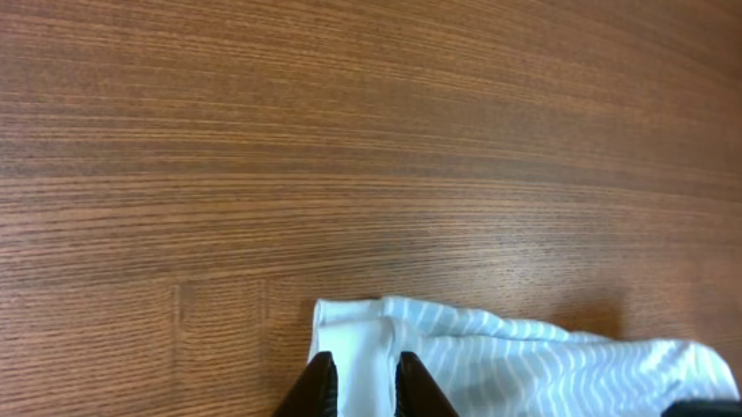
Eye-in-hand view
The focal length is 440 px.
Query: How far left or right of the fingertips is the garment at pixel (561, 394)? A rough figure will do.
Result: 11 cm right
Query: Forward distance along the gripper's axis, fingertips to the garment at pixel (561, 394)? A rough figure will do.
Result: roughly 11 cm
